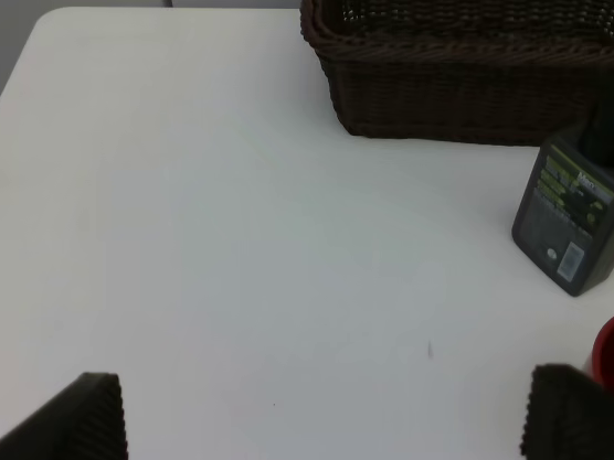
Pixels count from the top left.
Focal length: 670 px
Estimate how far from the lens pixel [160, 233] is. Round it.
~0.49 metres

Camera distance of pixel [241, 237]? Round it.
~0.49 metres

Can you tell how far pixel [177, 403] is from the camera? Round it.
~0.40 metres

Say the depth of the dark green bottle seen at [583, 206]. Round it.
~0.41 metres

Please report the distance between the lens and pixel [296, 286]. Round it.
~0.46 metres

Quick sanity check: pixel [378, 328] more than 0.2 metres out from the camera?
yes

